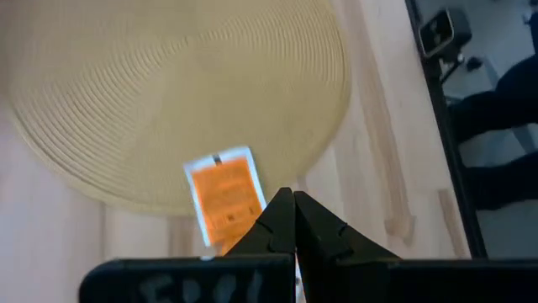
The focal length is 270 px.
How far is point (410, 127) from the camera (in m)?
0.326
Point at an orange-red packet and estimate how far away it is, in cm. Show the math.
Pixel: (227, 193)
Opposite edges: (196, 209), (261, 190)
Span in the image = √((261 - 196)² + (209 - 190)²) = 68 px
Actual span ≈ 6.4 cm
Depth = focal length · actual span / span in the image = 270 · 6.4 / 68 = 25.4 cm
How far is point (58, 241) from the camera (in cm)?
23.6
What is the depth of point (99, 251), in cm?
24.0
